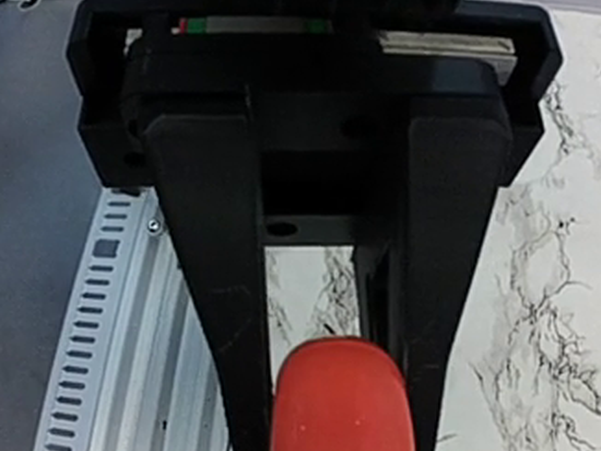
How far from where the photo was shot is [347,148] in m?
0.127

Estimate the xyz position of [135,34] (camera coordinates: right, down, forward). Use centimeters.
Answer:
(-3.4, -3.8, 12.2)

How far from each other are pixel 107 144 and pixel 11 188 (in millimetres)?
395

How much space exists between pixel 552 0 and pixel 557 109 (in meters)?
0.208

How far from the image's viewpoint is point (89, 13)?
0.383 feet

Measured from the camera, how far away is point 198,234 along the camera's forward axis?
0.108 metres

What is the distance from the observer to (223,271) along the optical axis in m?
0.108

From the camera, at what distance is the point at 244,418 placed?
10.9 centimetres

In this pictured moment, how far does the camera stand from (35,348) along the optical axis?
16.11 inches

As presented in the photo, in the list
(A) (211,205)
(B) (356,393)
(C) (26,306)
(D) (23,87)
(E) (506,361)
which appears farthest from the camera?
(D) (23,87)

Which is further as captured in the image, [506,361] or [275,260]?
[275,260]

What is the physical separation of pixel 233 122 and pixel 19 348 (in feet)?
1.212

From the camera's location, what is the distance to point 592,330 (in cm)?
38.7

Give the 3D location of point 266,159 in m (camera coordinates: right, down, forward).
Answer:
(-0.008, -0.015, 0.141)

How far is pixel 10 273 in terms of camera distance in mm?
443

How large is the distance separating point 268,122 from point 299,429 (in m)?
0.059

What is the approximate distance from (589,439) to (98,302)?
0.334m

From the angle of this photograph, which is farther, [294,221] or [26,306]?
[26,306]

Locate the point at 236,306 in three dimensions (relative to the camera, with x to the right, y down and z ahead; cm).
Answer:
(-1.1, 1.4, 10.8)

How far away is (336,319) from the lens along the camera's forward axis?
1.333 feet

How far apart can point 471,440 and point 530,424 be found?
39 mm

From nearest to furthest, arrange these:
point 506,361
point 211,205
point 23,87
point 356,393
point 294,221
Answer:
1. point 356,393
2. point 211,205
3. point 294,221
4. point 506,361
5. point 23,87

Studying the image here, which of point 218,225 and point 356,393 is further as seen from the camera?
point 218,225
